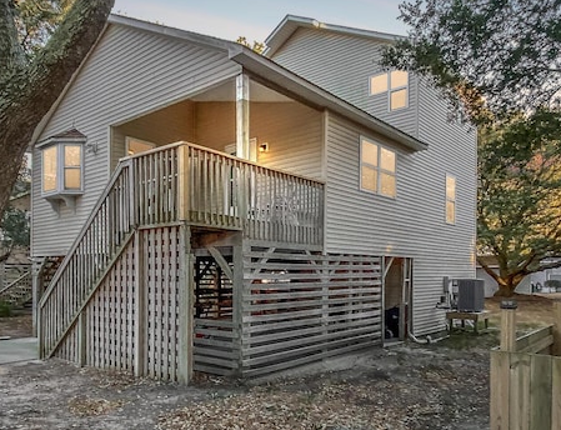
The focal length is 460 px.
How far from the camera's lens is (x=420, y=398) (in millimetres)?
6980

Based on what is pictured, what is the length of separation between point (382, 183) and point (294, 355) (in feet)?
17.0

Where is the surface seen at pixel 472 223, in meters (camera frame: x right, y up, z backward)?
(6.95, -0.29, -16.68)

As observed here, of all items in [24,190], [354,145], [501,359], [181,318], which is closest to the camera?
[501,359]

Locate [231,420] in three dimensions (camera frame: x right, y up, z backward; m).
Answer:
(-0.57, -2.43, -5.53)

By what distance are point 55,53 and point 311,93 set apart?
197 inches

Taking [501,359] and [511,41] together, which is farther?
[511,41]

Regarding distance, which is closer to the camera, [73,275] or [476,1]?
[476,1]

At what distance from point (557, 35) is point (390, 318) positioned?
8301mm

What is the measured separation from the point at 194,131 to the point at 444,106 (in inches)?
292

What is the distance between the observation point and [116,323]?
8.07m

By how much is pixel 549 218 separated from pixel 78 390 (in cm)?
2332

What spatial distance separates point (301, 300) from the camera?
9340 millimetres

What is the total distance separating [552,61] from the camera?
23.2 ft

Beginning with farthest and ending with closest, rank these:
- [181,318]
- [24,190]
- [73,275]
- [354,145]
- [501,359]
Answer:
[24,190] → [354,145] → [73,275] → [181,318] → [501,359]

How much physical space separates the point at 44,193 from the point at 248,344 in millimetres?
7657

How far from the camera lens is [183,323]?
7142 millimetres

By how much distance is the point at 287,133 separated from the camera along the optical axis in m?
10.7

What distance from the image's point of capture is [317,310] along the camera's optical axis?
9446 mm

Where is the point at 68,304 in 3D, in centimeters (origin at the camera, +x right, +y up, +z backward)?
(-407, -171, -899)

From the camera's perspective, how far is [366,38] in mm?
12829

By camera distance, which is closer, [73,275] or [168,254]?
[168,254]

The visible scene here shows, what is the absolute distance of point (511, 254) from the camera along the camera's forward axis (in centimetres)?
2424
